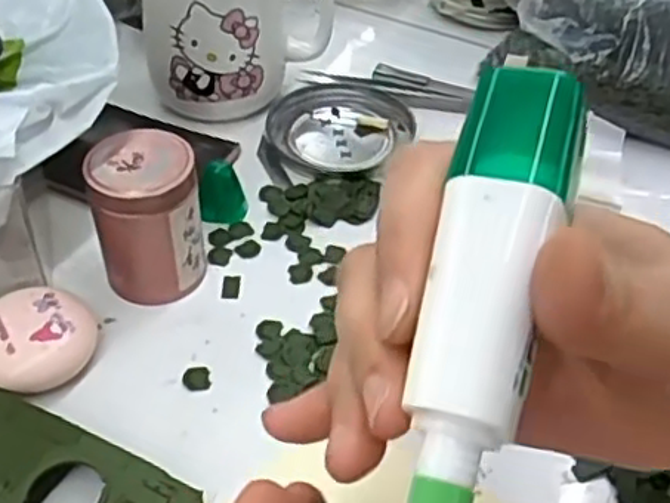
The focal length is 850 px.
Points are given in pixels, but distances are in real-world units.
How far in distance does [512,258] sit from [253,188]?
285 millimetres

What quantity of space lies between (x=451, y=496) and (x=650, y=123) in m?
0.347

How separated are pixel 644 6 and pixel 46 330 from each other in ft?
1.118

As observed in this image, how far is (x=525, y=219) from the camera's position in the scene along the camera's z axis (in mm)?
165

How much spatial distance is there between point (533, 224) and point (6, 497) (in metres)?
0.214

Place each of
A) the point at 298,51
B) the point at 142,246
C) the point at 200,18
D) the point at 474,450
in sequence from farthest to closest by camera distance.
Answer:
the point at 298,51 > the point at 200,18 > the point at 142,246 > the point at 474,450

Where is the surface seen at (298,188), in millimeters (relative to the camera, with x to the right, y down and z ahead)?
(-19, -32, 431)

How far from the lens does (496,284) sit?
0.165m

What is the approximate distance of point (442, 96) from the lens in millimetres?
485

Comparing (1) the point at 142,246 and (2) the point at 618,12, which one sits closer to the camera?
(1) the point at 142,246

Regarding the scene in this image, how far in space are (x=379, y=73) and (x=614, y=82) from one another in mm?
130

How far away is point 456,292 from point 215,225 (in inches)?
10.27

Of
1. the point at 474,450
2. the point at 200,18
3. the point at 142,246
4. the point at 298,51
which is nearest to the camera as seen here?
the point at 474,450

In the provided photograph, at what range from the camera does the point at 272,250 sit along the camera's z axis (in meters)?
0.404

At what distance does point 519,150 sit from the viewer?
17.7cm

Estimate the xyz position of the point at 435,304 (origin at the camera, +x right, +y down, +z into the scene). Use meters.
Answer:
(0.020, 0.010, 0.165)

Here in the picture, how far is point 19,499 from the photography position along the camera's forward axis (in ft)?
0.946

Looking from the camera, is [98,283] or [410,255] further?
[98,283]

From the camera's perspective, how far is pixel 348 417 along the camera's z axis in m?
0.181

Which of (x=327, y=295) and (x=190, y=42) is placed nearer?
(x=327, y=295)

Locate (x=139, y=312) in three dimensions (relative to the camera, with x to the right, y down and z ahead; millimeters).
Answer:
(-86, 27, 373)

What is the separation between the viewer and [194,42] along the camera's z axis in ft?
1.420

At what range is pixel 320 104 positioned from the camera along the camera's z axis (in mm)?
485
